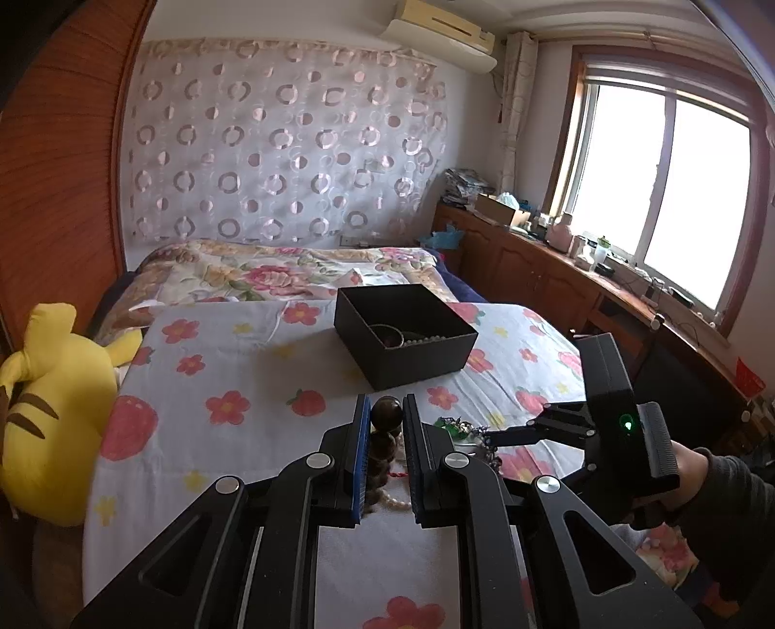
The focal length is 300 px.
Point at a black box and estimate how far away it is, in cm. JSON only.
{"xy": [410, 308], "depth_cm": 41.8}
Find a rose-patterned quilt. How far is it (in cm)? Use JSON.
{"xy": [203, 269], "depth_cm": 96.7}
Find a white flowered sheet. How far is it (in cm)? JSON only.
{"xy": [238, 389], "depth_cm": 26.6}
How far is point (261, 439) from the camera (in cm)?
22.7
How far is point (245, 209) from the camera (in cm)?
173.5
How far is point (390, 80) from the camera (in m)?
1.539
